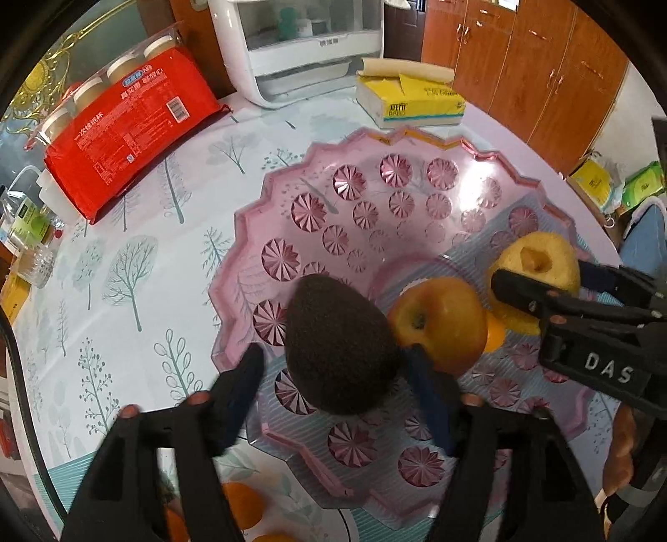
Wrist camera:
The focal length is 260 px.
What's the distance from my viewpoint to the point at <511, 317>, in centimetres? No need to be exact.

13

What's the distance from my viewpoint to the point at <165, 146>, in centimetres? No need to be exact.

29

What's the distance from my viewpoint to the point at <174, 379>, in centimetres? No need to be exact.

18

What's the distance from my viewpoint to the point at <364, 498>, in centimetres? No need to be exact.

9

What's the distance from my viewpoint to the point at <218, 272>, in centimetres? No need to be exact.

14

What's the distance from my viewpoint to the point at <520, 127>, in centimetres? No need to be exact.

108

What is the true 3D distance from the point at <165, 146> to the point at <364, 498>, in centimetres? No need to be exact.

45

